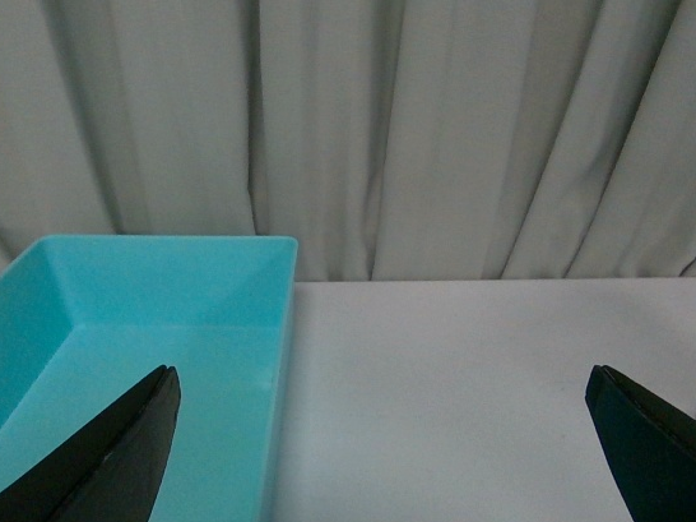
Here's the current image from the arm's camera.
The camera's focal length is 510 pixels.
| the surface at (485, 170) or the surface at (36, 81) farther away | The surface at (485, 170) |
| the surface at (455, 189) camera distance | 0.521 m |
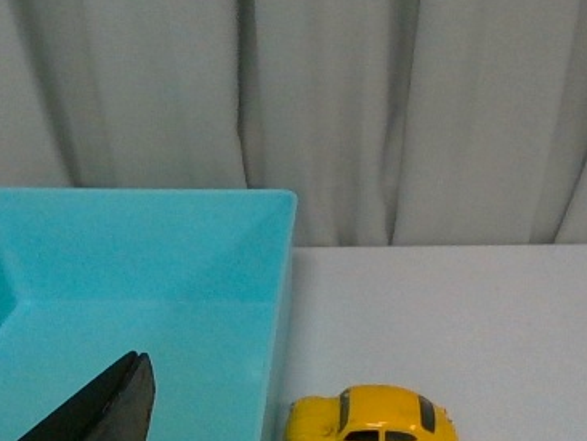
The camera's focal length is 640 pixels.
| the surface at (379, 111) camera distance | 0.515 m |
